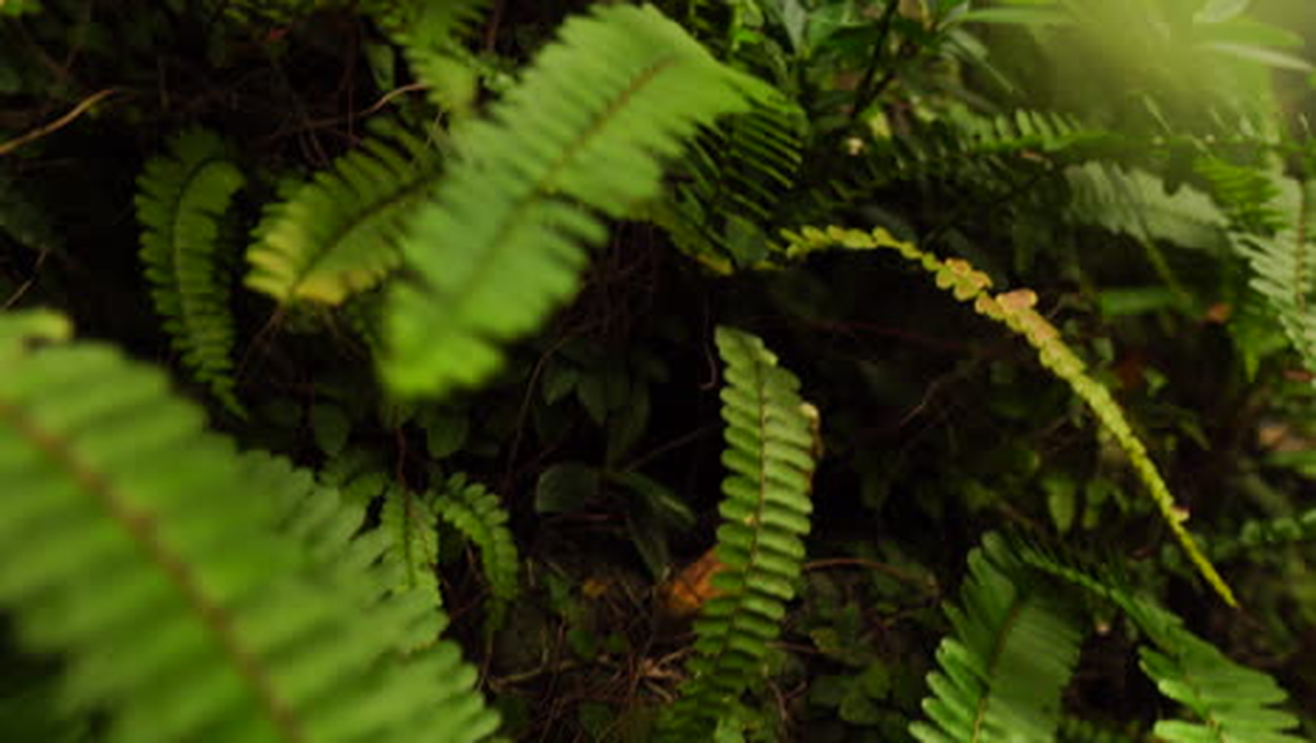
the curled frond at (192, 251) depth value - 684 millimetres.
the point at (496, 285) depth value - 423 millimetres.
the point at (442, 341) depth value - 406 millimetres.
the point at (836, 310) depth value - 964 millimetres.
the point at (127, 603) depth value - 356 millimetres.
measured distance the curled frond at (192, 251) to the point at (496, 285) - 351 millimetres.
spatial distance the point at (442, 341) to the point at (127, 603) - 137 millimetres.
